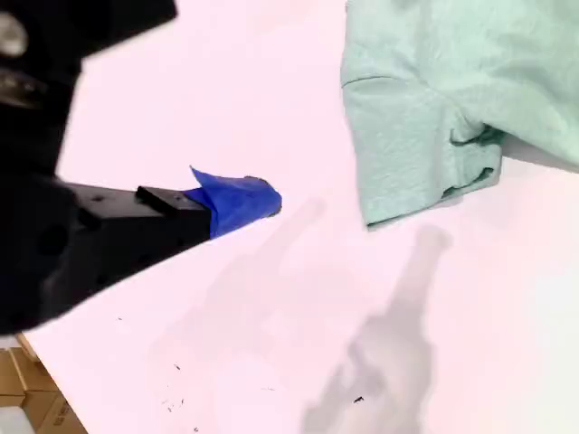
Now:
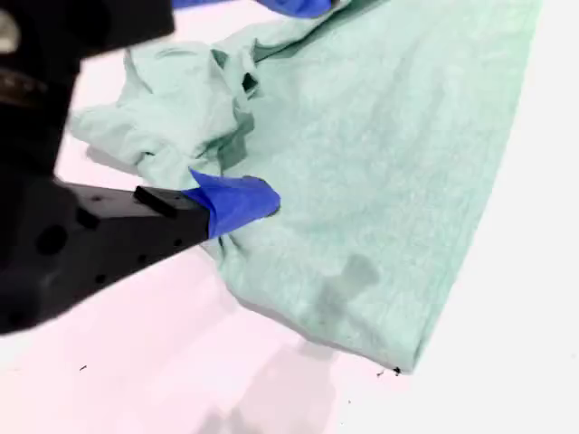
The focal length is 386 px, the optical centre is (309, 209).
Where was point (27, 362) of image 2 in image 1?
[281, 374]
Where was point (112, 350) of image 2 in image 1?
[390, 374]
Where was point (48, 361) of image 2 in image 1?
[307, 376]
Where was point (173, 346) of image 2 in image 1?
[487, 383]
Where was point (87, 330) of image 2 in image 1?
[346, 344]
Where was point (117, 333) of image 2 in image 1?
[389, 353]
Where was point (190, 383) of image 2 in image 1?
out of view
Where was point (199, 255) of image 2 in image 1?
[490, 254]
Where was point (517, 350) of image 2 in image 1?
out of view
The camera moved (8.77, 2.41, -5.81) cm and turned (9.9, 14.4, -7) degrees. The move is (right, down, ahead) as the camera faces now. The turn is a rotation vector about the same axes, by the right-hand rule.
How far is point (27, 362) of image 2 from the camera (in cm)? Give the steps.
Same point in image 1: (281, 374)
Lens distortion: too large to triangulate
Depth ≈ 23.2 cm
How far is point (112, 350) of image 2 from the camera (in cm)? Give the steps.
Same point in image 1: (390, 374)
Lens distortion: too large to triangulate
Depth ≈ 21.3 cm
